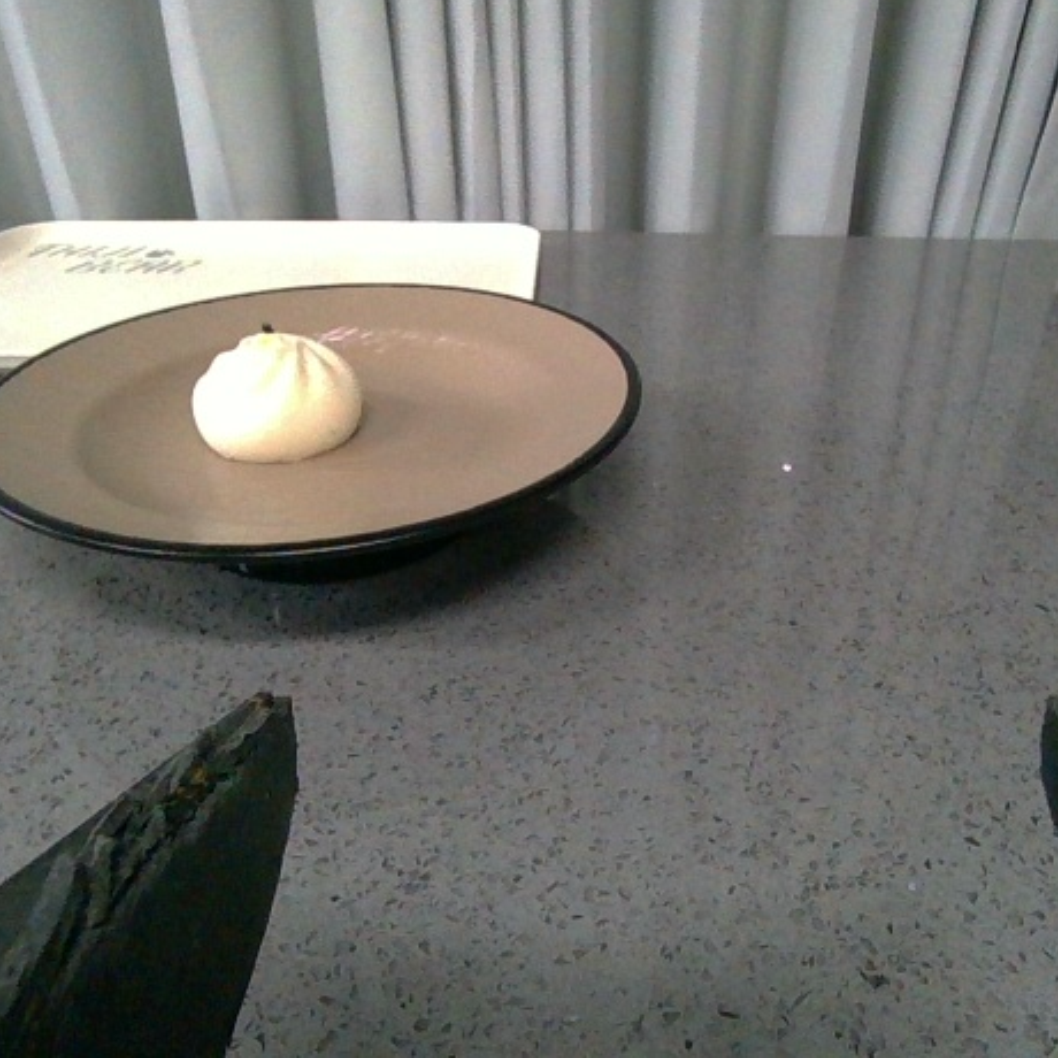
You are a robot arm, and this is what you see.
Operator: Camera-to-bun at (277, 396) range (centimetres)? No need to be exact. Just the number.
Robot: 31
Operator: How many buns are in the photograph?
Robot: There is one bun in the photograph.
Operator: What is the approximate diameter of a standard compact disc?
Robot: About 12 centimetres
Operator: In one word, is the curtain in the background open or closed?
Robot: Closed
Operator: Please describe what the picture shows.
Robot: The picture shows a pale bun on a brown plate with a black rim, beside a cream-coloured tray on a speckled grey surface, with grey curtains behind and dark gripper fingers in the foreground.
Operator: Jaw opening for the bun at (277, 396) (centimetres)? No need to be exact. Just the number.
Robot: 6
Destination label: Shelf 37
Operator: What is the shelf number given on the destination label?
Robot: The shelf number given is 37.
